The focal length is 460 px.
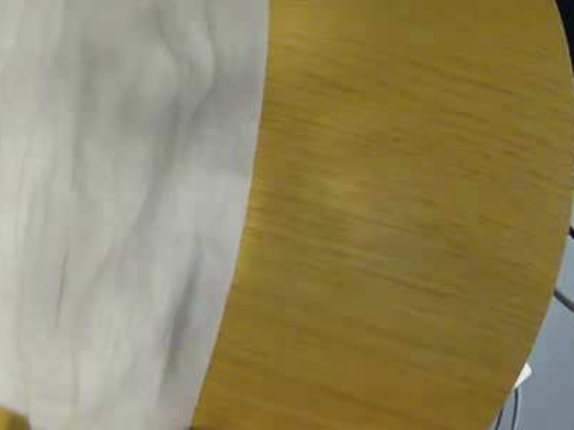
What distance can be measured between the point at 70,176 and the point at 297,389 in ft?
0.40

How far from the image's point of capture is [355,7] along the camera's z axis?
0.14m

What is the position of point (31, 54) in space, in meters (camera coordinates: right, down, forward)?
(-0.106, -0.086, 0.170)

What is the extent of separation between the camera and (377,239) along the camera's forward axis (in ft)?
0.45

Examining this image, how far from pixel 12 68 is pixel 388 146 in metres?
0.16

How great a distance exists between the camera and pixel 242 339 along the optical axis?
0.14 metres

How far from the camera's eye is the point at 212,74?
0.15m

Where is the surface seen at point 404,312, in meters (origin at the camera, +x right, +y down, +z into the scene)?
(0.038, 0.031, 0.135)

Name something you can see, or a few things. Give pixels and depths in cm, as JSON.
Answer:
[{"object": "wooden table", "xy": [395, 193], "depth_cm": 13.9}]

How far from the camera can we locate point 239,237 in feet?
0.47

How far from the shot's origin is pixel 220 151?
0.15 m

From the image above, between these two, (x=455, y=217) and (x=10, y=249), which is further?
(x=10, y=249)

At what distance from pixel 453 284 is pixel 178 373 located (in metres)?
0.10

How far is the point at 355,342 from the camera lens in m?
0.14

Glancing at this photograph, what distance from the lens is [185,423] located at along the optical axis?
0.14 metres

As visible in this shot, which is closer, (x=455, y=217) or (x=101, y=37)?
(x=455, y=217)
